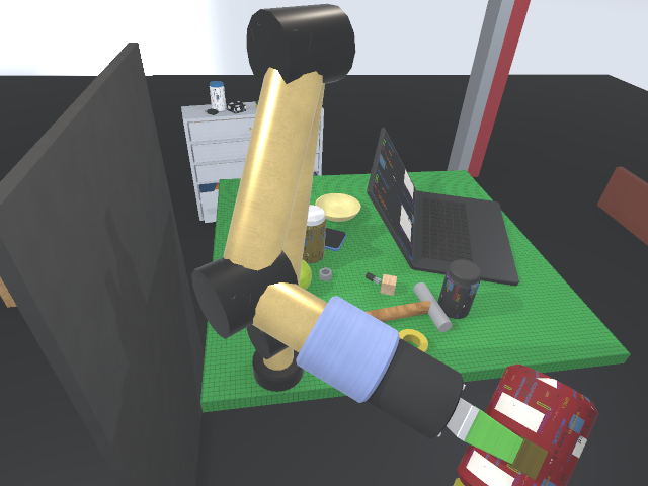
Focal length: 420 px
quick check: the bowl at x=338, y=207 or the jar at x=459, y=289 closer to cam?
The jar
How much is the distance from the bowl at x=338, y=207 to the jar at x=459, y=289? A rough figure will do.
17 inches
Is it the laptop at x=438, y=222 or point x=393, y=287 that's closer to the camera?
Point x=393, y=287
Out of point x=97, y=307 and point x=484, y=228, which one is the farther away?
Point x=484, y=228
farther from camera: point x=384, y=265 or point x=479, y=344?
Point x=384, y=265
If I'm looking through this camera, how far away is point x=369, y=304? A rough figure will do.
33 inches
